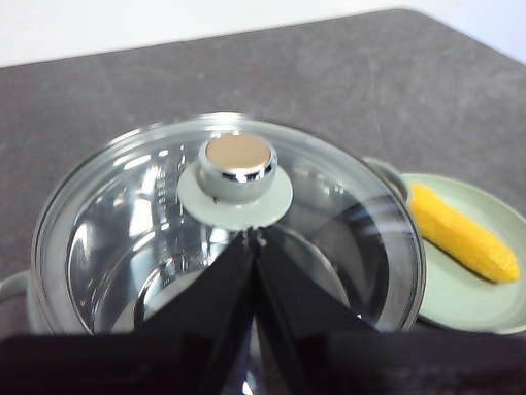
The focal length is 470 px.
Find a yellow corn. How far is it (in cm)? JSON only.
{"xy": [446, 227], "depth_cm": 45.7}
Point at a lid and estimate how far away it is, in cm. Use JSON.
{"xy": [148, 211], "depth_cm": 36.3}
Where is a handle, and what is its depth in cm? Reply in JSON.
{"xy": [14, 286], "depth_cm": 28.0}
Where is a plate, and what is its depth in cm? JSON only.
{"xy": [462, 301], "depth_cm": 42.4}
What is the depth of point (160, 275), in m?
0.337
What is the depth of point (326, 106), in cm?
68.6
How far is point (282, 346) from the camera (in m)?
0.084
